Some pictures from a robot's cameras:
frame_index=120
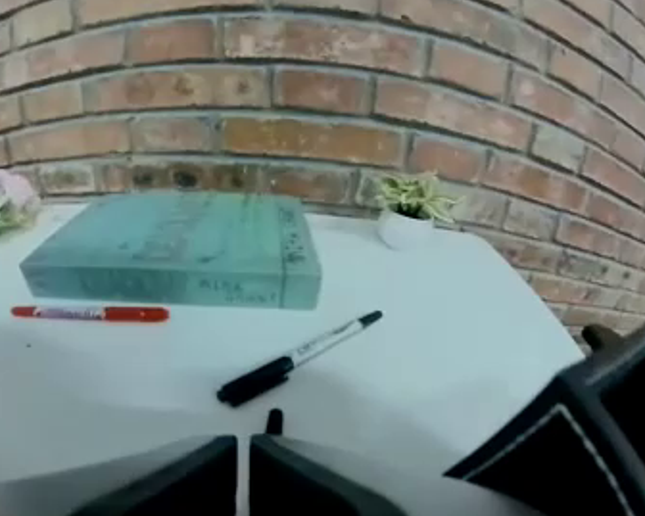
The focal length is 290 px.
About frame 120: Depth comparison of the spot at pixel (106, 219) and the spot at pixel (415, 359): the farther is the spot at pixel (106, 219).
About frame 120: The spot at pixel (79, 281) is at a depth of 175 mm.
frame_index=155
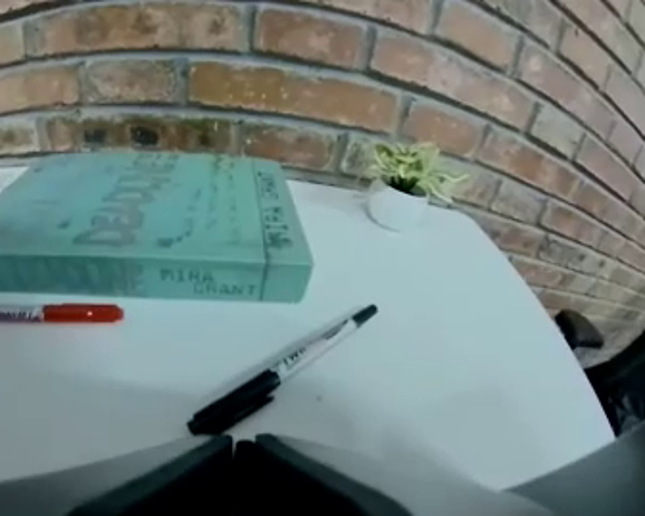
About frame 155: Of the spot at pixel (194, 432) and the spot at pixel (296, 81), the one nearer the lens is the spot at pixel (194, 432).
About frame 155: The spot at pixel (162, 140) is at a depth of 293 mm.
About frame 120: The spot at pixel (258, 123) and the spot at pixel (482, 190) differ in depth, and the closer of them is the spot at pixel (258, 123).
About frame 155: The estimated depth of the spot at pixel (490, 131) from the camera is 363 mm.
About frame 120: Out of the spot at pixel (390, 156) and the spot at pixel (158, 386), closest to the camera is the spot at pixel (158, 386).
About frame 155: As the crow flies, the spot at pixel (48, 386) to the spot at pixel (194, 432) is 82 mm.
